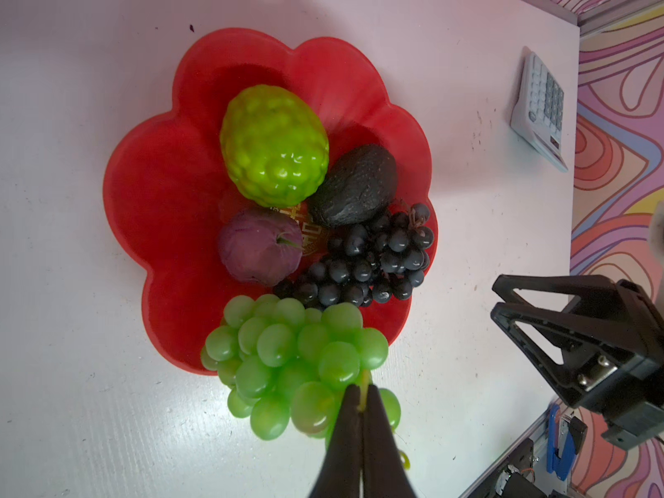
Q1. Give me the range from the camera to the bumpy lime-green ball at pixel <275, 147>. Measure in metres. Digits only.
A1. 0.17

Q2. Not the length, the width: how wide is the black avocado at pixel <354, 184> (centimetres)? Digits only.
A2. 5

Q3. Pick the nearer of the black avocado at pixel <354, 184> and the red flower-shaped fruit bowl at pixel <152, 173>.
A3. red flower-shaped fruit bowl

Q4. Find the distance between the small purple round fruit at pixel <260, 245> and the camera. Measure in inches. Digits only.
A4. 8

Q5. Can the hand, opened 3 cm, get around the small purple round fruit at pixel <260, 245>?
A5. No.

